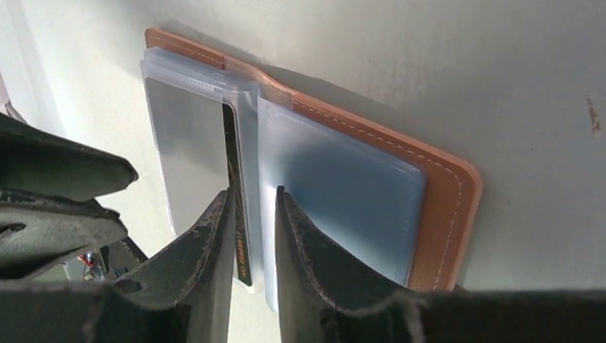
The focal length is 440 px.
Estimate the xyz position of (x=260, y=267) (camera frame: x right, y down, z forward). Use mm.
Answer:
(-18, 39, 180)

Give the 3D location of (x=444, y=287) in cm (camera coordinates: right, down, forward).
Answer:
(3.6, 3.0, 12.0)

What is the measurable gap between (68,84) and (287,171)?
0.937 ft

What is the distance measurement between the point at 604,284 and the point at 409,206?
4.1 centimetres

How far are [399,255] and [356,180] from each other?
0.023m

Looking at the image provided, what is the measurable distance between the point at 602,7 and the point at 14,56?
563 millimetres

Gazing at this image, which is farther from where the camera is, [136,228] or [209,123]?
[136,228]

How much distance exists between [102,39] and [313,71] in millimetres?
177

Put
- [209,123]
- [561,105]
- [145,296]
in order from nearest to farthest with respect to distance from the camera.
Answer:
1. [145,296]
2. [561,105]
3. [209,123]

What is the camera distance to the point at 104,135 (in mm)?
315

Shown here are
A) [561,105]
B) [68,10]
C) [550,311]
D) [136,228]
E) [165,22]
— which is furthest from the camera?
[136,228]

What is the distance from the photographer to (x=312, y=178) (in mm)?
135

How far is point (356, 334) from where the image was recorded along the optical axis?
46mm

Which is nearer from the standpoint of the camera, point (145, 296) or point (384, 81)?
point (145, 296)

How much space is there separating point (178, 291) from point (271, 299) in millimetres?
121

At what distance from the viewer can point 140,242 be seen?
1.149 ft

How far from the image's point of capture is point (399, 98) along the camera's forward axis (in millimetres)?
114

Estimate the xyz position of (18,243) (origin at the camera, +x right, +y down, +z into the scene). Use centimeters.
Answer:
(-10.7, 2.7, 15.7)

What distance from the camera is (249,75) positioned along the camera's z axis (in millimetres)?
152

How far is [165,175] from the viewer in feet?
0.687

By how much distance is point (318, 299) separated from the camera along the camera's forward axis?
66mm

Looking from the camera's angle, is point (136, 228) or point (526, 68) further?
point (136, 228)

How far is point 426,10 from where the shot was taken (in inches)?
3.91
